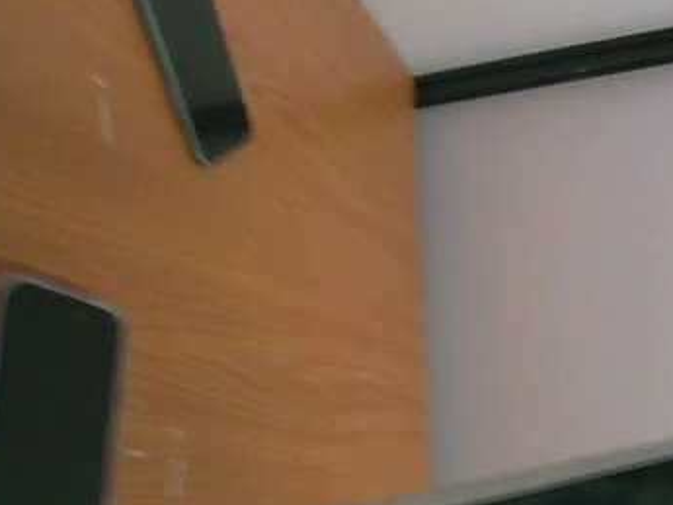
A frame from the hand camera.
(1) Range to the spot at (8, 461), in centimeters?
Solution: About 31.2 centimeters.
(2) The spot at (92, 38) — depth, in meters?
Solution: It's about 0.417 meters away.
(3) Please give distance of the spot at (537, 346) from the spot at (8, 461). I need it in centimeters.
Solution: They're about 61.1 centimeters apart.
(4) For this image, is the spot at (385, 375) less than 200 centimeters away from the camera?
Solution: Yep.
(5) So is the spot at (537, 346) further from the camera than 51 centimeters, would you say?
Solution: Yep.
